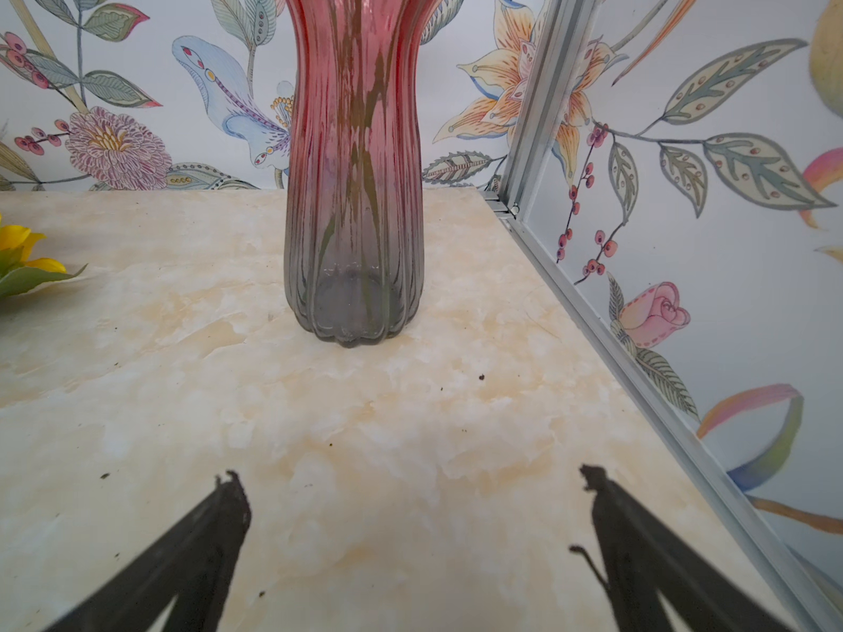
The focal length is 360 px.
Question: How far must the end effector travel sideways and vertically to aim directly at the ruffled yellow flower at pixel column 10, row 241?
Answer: Left: 28.2 centimeters / up: 1.5 centimeters.

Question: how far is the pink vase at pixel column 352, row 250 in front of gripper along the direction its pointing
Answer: About 14.6 centimeters.

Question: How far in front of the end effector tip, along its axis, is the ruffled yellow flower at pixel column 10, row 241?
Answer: About 17.1 centimeters.

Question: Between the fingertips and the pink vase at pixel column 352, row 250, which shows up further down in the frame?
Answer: The fingertips.

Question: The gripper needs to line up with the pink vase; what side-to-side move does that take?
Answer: Left: 4.1 centimeters.

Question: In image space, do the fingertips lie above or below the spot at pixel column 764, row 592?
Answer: Above.

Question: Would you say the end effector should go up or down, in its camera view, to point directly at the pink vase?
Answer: Up.

